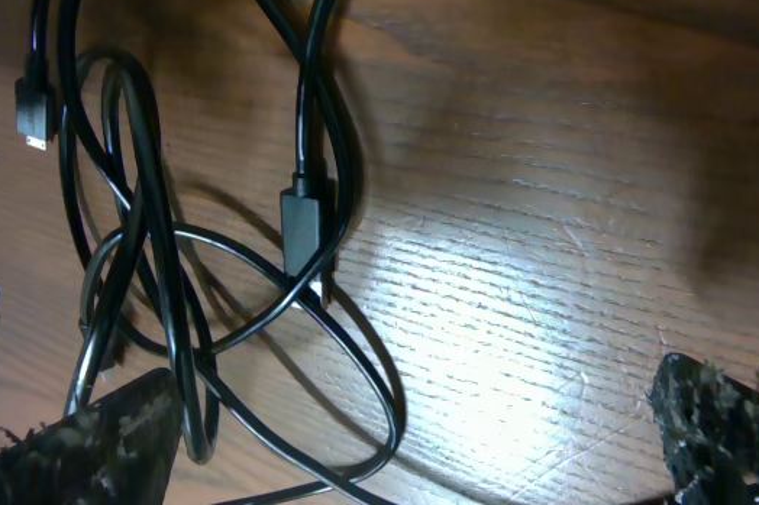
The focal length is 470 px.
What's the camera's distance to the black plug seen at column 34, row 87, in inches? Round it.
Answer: 6 inches
